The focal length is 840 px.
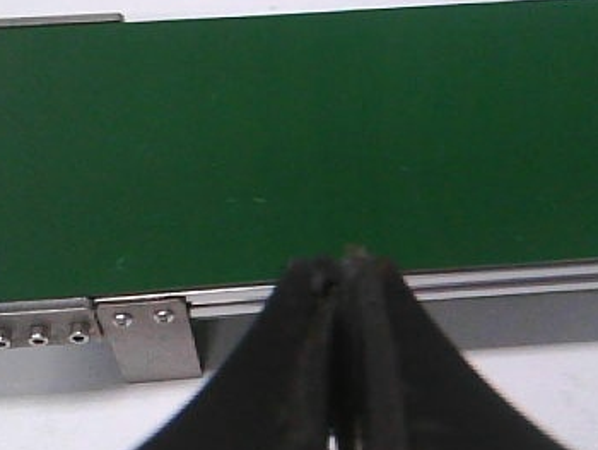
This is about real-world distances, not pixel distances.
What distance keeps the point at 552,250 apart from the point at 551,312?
0.235ft

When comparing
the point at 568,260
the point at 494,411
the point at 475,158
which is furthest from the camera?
the point at 475,158

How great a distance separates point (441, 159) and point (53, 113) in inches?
6.94

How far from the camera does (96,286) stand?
335 millimetres

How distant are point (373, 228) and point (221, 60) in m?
0.118

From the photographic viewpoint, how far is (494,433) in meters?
0.071

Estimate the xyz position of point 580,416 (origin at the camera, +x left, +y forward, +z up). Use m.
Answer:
(-0.121, 0.371, -0.081)

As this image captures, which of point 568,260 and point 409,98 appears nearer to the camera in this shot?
point 568,260

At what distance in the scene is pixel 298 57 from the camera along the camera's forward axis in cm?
40.1

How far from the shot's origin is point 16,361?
1.288ft

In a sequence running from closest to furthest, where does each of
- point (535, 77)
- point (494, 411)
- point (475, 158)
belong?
1. point (494, 411)
2. point (475, 158)
3. point (535, 77)

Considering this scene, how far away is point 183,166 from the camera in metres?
0.366

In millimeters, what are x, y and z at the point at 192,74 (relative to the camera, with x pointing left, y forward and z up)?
(51, 396, 71)

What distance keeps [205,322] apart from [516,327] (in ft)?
0.471

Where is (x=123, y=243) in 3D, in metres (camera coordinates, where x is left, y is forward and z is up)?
(0.070, 0.346, -0.007)

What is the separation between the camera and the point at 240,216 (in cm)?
35.1

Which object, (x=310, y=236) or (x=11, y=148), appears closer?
(x=310, y=236)

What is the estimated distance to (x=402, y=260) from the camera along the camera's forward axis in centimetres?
33.8

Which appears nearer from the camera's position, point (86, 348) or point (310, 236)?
point (310, 236)

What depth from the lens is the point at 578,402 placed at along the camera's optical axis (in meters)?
0.374

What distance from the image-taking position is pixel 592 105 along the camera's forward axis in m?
0.381

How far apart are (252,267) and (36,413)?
12.0cm

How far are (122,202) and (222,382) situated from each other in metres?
0.285
